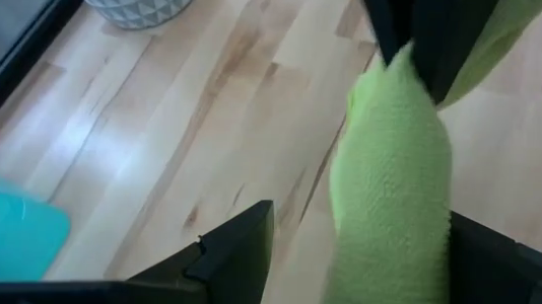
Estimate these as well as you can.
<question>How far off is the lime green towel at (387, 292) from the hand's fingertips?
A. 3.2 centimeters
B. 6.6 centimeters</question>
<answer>A</answer>
